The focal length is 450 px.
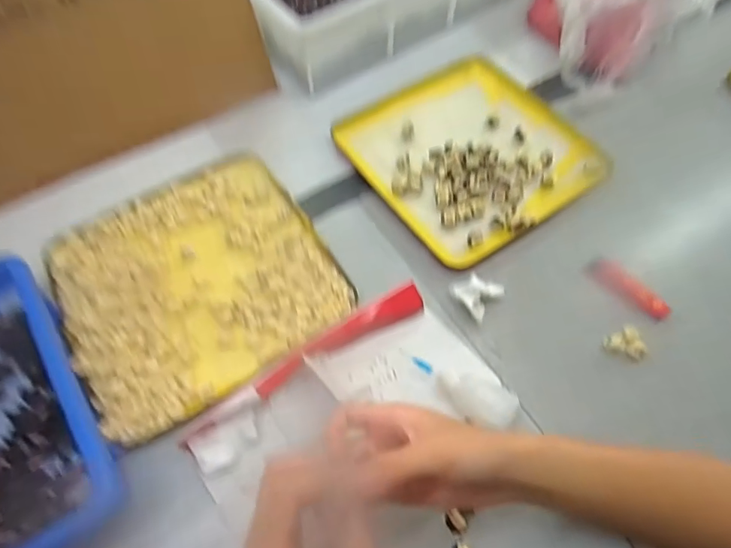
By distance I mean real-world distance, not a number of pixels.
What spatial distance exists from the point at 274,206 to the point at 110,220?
168mm

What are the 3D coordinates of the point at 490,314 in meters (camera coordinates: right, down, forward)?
(0.119, 0.039, 0.425)

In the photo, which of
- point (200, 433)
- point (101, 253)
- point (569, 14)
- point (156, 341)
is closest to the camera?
point (200, 433)

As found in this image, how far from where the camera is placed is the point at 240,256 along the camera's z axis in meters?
0.452

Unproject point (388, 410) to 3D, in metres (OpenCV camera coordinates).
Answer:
(0.016, 0.092, 0.302)

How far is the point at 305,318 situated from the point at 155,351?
0.443ft

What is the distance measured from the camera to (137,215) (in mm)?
469

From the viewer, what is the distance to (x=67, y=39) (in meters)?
0.442

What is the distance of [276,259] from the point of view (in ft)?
1.458

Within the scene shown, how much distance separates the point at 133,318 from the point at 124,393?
0.227 ft

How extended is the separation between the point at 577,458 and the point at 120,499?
0.314 m

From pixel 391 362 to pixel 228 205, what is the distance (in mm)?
242

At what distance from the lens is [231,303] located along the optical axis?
16.62 inches

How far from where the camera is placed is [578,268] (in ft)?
1.461

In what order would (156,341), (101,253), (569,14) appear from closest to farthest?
(156,341) < (101,253) < (569,14)

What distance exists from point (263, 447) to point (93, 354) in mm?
170

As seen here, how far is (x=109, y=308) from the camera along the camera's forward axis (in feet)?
1.366

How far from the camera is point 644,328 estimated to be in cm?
41.7

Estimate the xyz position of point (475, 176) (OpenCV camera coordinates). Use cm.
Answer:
(11.9, -10.6, 48.8)

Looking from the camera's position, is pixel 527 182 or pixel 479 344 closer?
pixel 479 344

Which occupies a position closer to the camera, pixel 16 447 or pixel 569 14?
pixel 16 447

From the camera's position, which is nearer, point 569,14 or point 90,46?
point 90,46

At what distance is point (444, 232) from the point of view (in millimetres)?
469
